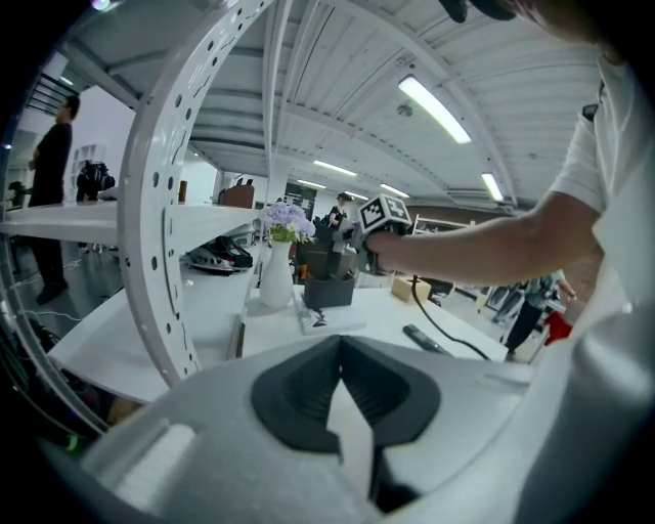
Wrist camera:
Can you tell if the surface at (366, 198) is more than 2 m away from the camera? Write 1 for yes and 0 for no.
1

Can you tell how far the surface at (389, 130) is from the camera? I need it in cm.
That's 217.5 cm.

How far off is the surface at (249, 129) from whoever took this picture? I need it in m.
0.596 m from the camera.

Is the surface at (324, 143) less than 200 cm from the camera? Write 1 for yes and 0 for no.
0

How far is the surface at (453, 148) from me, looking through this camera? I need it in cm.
Roughly 199.9 cm from the viewpoint.

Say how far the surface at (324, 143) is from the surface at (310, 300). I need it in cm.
Just about 390.3 cm.

